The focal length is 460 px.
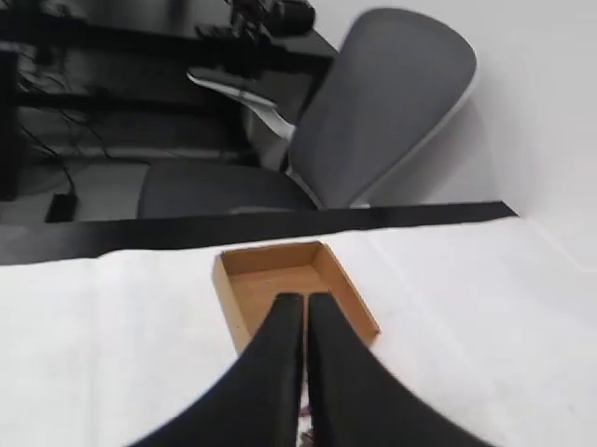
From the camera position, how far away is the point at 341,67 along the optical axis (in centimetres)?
116.2

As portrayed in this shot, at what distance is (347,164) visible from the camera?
1.040 m

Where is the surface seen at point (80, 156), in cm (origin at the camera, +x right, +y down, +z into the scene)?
(-83.3, -17.8, 176.8)

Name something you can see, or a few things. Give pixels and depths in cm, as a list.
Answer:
- box (275, 282): 58.0 cm
- grey office chair (392, 112): 96.6 cm

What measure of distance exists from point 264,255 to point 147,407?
21.5 cm

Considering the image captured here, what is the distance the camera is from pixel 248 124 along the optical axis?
6.925ft

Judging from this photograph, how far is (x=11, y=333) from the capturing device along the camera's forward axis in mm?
438

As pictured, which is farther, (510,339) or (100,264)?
(510,339)

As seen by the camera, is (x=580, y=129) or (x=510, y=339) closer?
(x=510, y=339)

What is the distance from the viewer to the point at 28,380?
408 millimetres

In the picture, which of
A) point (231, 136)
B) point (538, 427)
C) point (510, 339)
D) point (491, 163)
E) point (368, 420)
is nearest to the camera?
point (368, 420)

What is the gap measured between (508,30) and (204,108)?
156.4 cm

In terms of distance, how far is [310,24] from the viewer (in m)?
1.065

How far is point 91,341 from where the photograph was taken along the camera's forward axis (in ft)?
1.488

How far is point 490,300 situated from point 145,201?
776mm

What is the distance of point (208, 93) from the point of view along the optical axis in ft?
7.610

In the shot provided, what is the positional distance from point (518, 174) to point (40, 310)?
0.837m

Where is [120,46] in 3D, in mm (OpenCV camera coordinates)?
(-446, -394, 1160)
